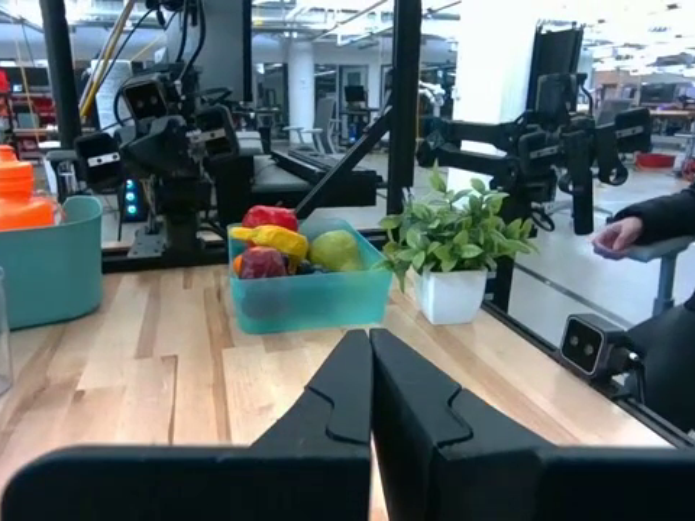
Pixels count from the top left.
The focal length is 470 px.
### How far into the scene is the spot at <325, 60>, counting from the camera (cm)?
433.6

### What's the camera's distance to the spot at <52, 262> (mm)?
499

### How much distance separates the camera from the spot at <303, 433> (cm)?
6.0

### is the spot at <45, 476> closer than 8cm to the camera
Yes.

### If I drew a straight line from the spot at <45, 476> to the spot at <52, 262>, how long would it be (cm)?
55.4

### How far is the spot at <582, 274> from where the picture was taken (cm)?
278.8

